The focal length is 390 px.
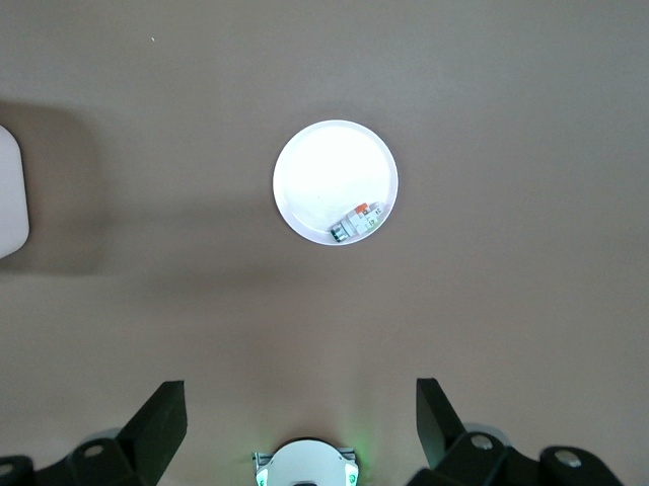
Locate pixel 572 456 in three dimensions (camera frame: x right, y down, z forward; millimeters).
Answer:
(59, 51, 94)

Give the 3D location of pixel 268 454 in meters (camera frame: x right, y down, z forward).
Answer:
(-0.108, 0.387, 0.720)

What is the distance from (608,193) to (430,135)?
304 millimetres

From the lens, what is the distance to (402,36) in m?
0.55

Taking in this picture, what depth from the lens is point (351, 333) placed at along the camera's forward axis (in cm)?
66.1

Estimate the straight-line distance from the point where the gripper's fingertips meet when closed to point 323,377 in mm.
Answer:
545

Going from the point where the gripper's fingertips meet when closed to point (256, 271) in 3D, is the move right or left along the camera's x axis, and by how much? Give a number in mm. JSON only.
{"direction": "left", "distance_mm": 102}

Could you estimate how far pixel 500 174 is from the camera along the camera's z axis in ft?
1.97

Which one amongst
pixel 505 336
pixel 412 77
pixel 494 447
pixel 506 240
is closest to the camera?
pixel 494 447

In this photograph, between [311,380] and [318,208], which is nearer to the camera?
[318,208]

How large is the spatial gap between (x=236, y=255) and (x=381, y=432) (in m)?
0.42

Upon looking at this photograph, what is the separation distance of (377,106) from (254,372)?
477mm

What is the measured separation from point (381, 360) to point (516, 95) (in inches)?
18.53

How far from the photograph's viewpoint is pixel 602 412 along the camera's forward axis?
718mm

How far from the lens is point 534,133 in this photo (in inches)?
23.08

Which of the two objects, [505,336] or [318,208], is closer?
[318,208]

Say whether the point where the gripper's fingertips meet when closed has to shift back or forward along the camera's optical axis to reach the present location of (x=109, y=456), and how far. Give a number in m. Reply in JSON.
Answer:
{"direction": "back", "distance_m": 0.062}

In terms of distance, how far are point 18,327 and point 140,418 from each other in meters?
0.69

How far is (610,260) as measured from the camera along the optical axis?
0.64 metres

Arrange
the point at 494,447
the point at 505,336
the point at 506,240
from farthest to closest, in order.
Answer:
the point at 505,336 → the point at 506,240 → the point at 494,447

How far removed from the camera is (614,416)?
28.37 inches

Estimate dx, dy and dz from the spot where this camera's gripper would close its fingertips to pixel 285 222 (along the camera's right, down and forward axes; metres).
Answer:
(-0.053, -0.094, 0.446)

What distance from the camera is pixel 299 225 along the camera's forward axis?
602 mm

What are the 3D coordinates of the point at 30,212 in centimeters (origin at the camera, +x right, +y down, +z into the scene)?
(-45.2, -5.0, 59.4)

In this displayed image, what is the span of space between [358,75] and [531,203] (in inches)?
13.11

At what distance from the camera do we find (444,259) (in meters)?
0.63

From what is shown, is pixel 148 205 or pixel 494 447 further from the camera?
pixel 148 205
